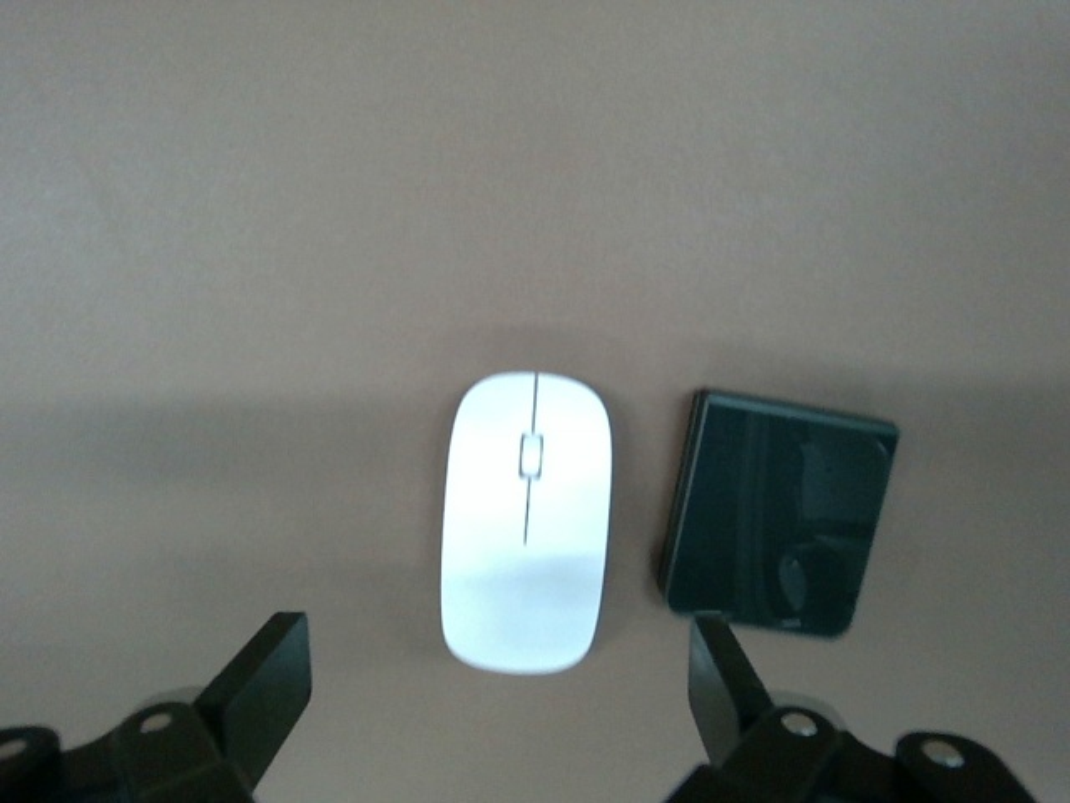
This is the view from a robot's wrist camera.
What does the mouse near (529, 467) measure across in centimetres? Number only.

5.5

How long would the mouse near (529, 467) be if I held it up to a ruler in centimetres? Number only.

10.6

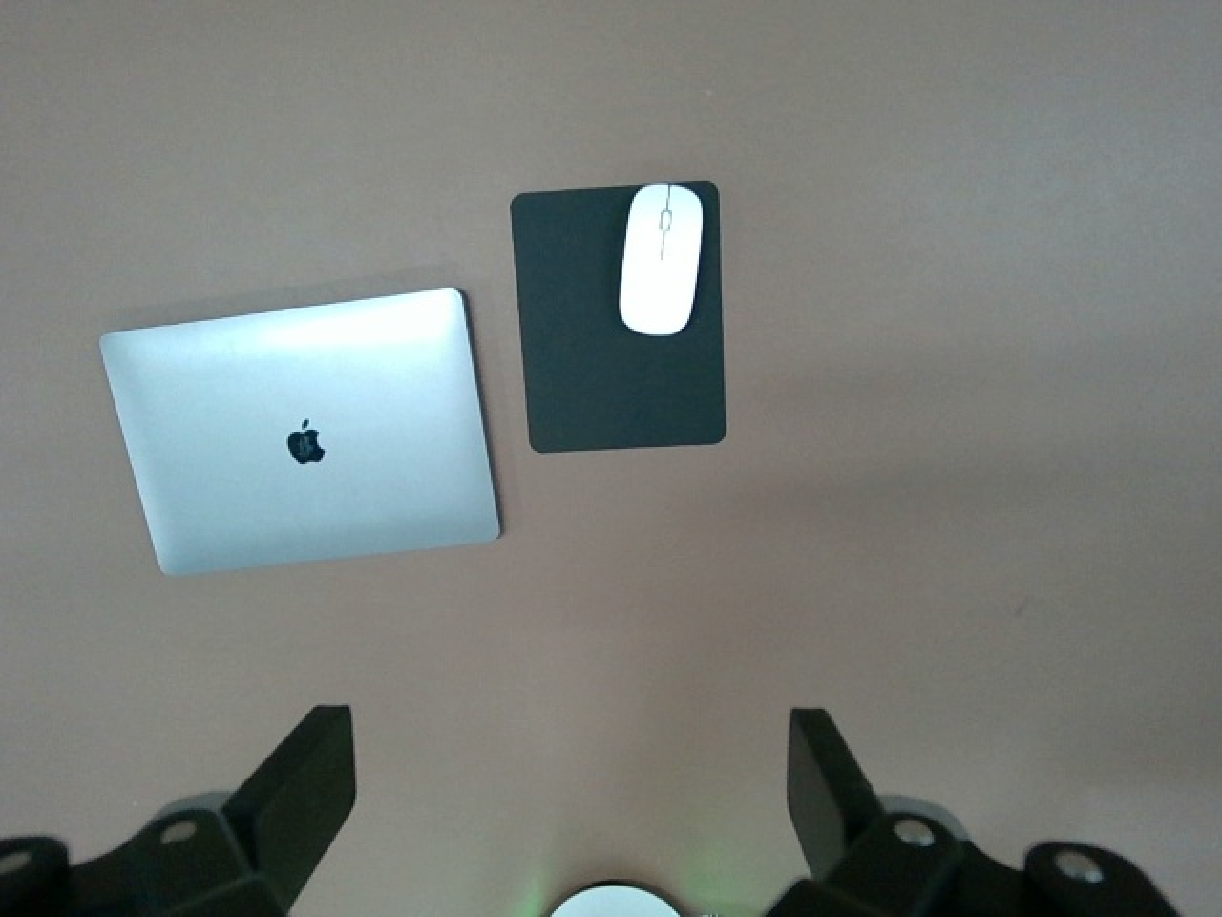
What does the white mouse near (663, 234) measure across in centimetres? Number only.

5.6

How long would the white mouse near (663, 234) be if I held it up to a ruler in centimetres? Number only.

11.3

